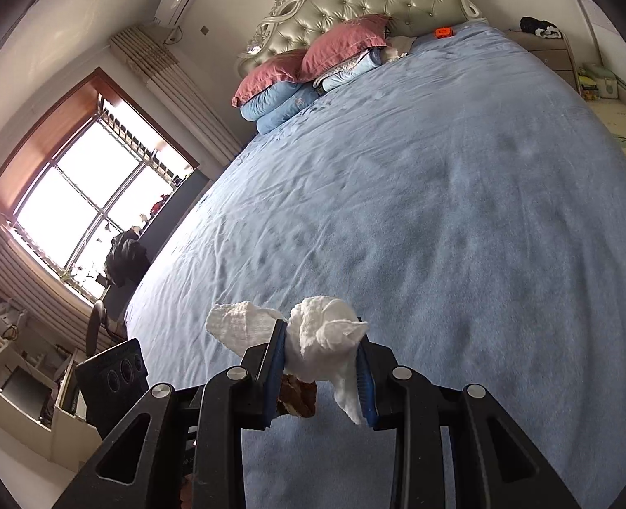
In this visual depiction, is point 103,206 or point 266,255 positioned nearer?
point 266,255

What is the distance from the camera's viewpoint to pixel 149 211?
2.37 m

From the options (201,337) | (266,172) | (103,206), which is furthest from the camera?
(103,206)

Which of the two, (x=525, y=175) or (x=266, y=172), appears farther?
(x=266, y=172)

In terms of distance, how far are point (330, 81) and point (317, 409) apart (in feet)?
5.22

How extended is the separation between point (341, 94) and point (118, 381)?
126.4cm

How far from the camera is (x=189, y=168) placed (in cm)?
212.9

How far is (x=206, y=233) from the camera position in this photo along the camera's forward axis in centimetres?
84.8

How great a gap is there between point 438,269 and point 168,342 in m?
0.56

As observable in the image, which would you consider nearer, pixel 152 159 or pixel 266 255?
pixel 266 255

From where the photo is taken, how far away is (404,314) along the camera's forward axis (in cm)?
19.6

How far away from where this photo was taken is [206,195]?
1.59 meters

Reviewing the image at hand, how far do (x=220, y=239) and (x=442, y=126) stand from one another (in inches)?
23.50

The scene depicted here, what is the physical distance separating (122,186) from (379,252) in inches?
121.79

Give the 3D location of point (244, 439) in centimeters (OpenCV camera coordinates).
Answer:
(-7.1, 18.8, 20.1)

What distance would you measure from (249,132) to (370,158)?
2.27 meters

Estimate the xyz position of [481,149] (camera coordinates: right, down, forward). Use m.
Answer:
(0.212, -0.135, 0.250)

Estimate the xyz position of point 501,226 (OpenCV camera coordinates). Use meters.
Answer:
(0.169, -0.027, 0.181)

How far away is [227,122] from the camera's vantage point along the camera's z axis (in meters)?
2.17

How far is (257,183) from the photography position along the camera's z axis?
777 millimetres

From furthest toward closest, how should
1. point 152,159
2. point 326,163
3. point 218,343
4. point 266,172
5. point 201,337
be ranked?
point 152,159, point 266,172, point 326,163, point 201,337, point 218,343

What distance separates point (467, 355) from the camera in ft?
0.46

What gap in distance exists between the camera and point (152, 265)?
137.4 centimetres
